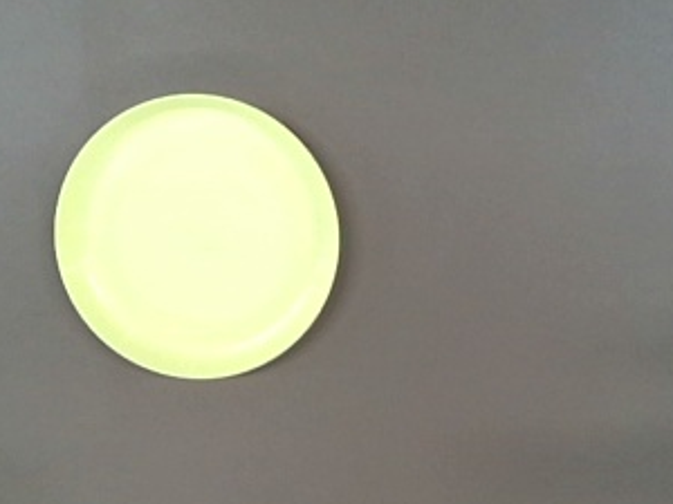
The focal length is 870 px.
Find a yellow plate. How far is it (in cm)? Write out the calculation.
Pixel: (196, 238)
Opposite edges: (54, 237), (342, 237)
Apparent size = 342 − 54 = 288 px
Actual size ≈ 18.8 cm
Distance from the camera = focal length × actual size ÷ apparent size = 870 × 18.8 ÷ 288 = 56.8 cm
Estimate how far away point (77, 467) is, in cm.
61.5
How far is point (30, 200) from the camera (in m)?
0.580
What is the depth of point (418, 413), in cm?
60.0
